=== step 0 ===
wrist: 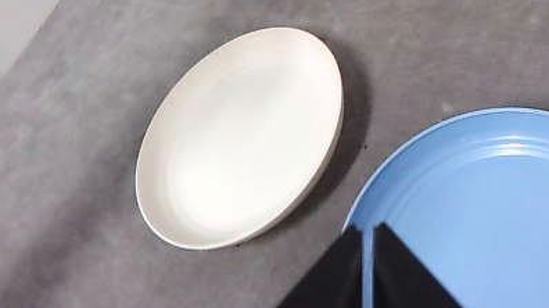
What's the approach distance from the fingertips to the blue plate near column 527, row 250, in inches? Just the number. 8.1
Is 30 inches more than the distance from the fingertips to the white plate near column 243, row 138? Yep.
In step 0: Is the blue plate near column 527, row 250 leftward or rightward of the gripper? right
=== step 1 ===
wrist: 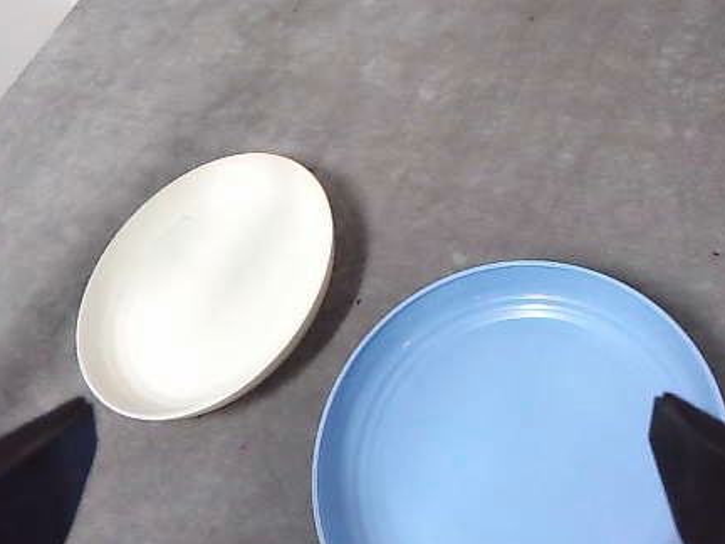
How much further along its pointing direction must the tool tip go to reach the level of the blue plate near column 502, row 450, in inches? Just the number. 8.1
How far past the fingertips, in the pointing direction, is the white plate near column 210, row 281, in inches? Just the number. 14.8
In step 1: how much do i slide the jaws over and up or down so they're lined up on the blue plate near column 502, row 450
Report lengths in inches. right 2.5, then down 6.4
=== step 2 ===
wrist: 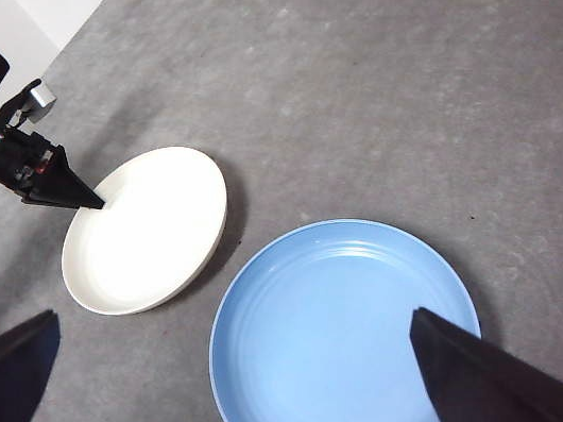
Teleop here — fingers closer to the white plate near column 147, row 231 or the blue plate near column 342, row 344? blue plate
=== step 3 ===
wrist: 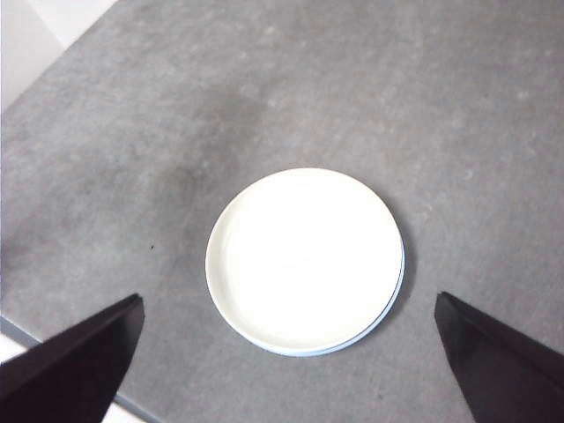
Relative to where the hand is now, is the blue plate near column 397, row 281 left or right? right
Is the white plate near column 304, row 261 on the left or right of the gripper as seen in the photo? right
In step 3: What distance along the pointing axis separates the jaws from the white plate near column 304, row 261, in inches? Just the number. 11.0
